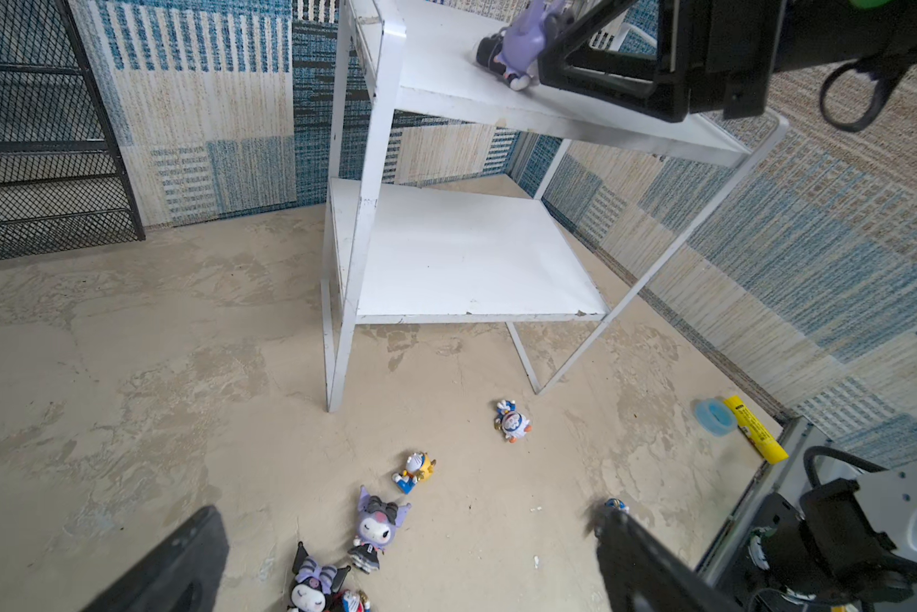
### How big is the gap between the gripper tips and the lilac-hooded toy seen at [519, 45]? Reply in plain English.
Something like 9.3 in.

